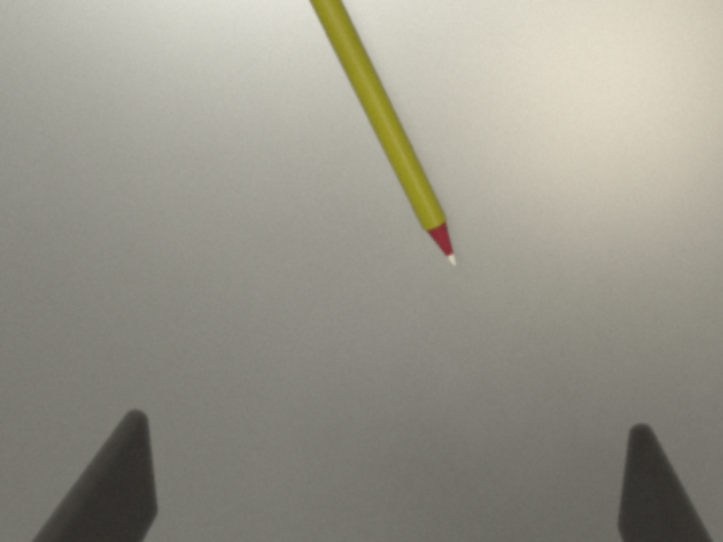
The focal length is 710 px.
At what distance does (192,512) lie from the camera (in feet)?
0.911

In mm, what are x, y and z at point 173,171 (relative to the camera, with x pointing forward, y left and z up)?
(230, 60, 32)

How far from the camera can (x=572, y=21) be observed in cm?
20.6

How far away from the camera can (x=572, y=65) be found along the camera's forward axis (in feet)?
0.690

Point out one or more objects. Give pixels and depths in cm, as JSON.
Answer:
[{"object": "pen", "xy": [371, 94], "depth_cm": 20.9}]

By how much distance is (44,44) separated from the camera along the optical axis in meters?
0.218

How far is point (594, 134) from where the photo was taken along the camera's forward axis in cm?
21.7

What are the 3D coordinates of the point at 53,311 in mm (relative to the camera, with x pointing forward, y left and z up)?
(250, 104, -13)

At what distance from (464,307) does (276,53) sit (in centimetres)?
10.2

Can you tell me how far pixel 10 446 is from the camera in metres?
0.271

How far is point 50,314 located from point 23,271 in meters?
0.017

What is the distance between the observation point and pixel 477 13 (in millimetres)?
207

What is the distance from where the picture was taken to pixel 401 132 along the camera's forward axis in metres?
0.214
